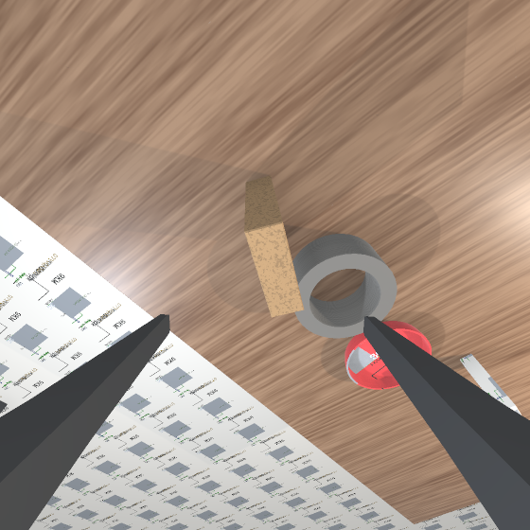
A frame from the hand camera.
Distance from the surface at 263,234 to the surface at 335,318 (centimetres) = 19.6
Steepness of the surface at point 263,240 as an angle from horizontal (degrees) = 0
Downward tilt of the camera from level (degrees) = 60
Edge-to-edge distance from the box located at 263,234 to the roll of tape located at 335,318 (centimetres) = 2.1
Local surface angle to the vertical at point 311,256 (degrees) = 0
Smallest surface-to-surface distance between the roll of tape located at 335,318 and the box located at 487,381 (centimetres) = 19.9
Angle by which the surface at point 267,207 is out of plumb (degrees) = 0
